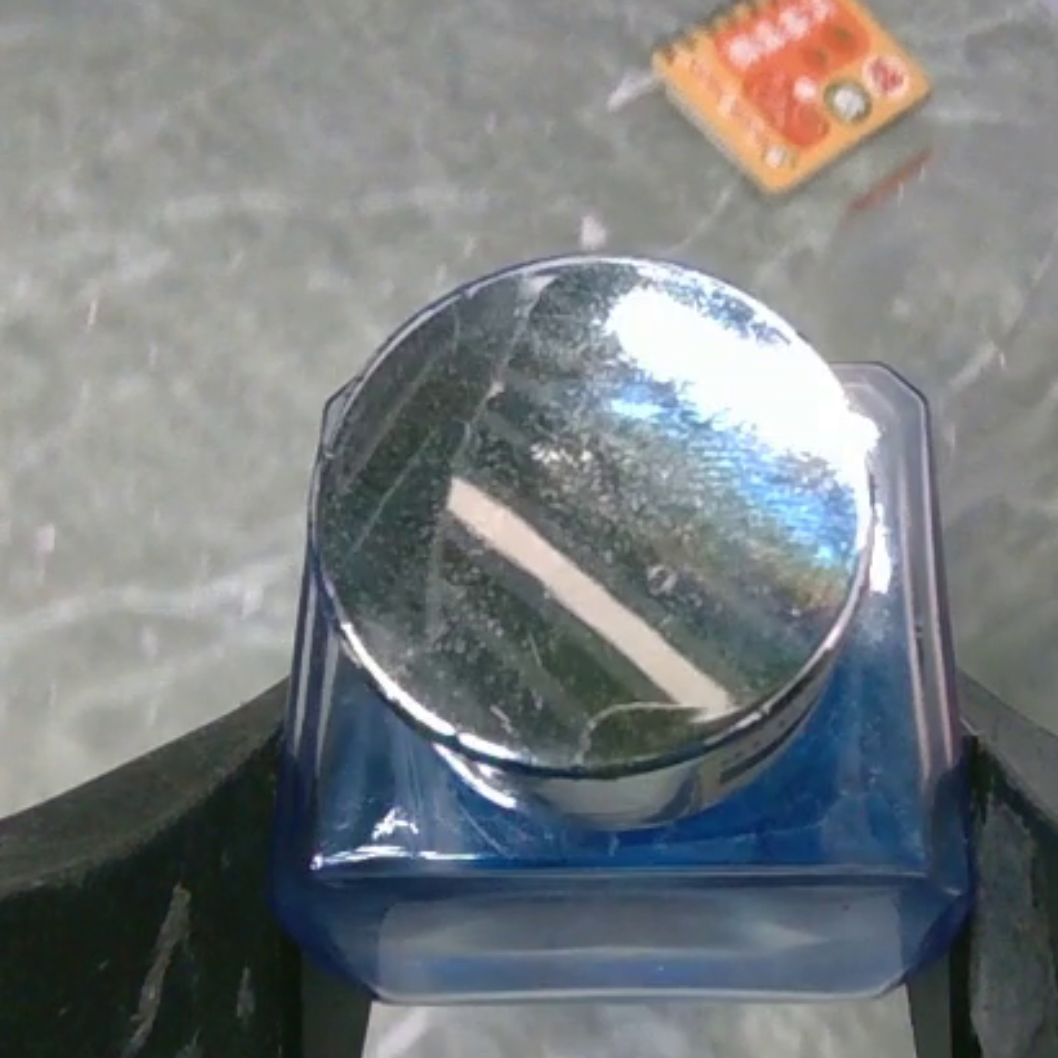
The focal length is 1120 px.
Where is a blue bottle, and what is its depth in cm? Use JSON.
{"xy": [623, 778], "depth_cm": 7.4}
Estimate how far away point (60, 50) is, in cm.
42.1
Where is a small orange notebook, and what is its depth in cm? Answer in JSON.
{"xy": [790, 76], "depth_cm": 47.9}
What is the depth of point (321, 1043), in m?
0.112
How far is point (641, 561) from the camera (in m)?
0.080
